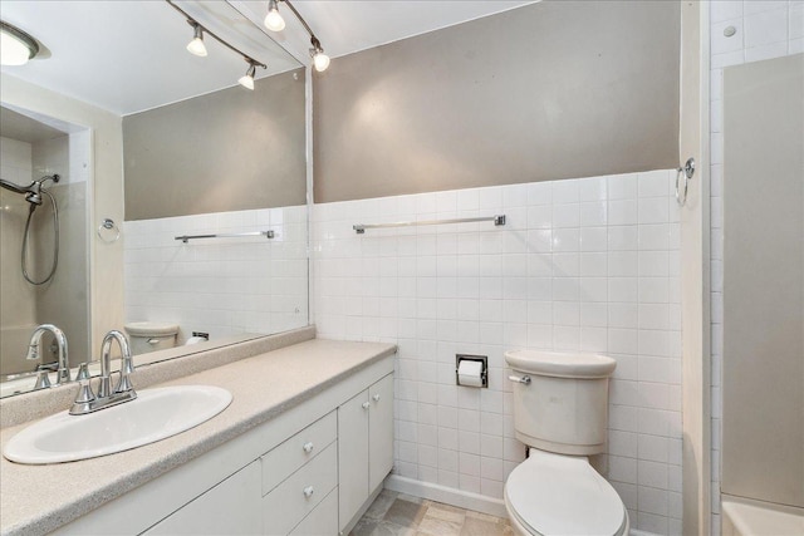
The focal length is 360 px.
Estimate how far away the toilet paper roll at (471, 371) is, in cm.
172.0
